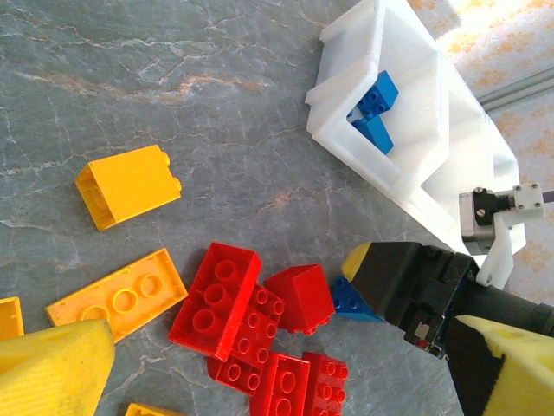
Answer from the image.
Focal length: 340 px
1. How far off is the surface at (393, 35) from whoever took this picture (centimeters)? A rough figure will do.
It's about 37 centimeters away.
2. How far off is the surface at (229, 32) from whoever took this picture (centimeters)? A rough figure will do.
It's about 28 centimeters away.
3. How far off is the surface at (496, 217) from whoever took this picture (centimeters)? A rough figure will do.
It's about 24 centimeters away.
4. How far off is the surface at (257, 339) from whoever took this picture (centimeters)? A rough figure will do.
It's about 21 centimeters away.
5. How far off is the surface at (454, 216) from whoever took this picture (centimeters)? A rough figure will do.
It's about 41 centimeters away.
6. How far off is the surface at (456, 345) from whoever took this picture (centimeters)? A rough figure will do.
It's about 9 centimeters away.
